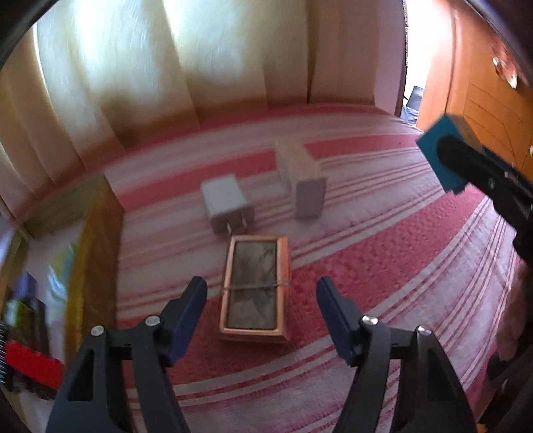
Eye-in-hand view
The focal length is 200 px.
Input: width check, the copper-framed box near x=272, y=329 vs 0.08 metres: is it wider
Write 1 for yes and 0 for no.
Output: 0
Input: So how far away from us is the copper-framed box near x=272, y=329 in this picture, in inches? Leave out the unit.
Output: 3.8
